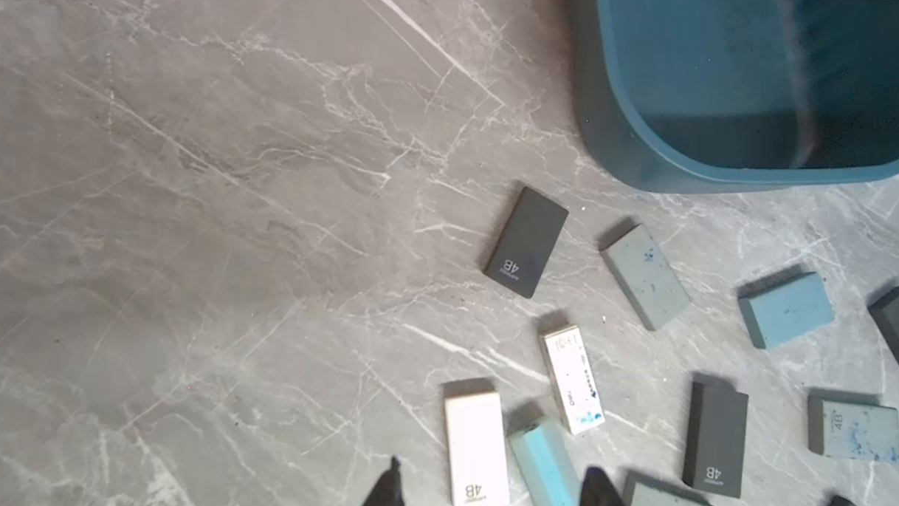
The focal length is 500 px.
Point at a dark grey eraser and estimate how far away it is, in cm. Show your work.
Location: (715, 402)
Endpoints: (688, 436), (745, 442)
Apparent size = √((745 − 688)² + (442 − 436)²) = 57 px
Actual size ≈ 2.8 cm
Distance from the camera = focal length × actual size / apparent size = 500 × 2.8 / 57 = 24.6 cm
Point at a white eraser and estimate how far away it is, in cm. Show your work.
Location: (474, 412)
Endpoints: (449, 455), (504, 450)
Apparent size = √((504 − 449)² + (455 − 450)²) = 55 px
Actual size ≈ 2.4 cm
Distance from the camera = focal length × actual size / apparent size = 500 × 2.4 / 55 = 21.8 cm
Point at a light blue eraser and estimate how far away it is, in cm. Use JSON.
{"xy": [789, 310], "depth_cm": 25.3}
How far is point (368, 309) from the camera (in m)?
0.23
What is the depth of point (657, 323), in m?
0.24
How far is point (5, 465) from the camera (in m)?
0.19
